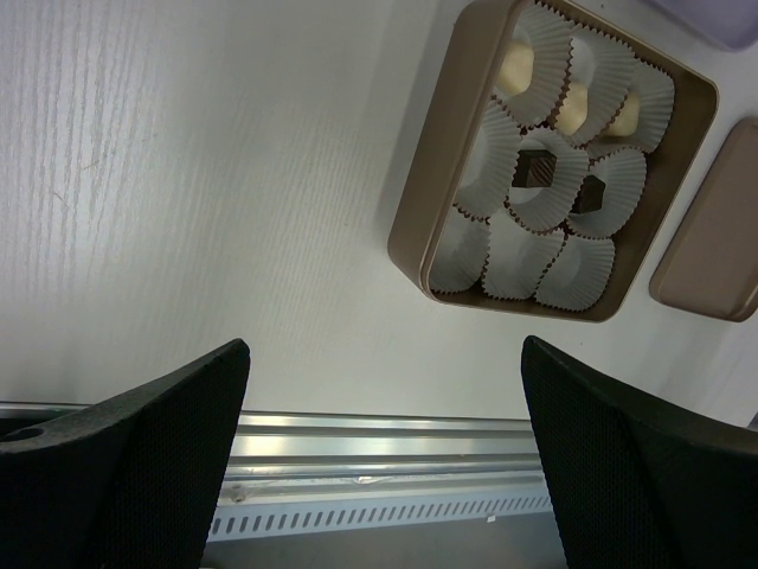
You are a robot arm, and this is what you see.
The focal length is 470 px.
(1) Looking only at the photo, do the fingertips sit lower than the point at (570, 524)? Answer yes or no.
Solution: No.
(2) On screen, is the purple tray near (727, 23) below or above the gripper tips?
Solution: Above.
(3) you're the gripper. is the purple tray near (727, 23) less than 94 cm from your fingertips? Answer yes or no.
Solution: Yes.
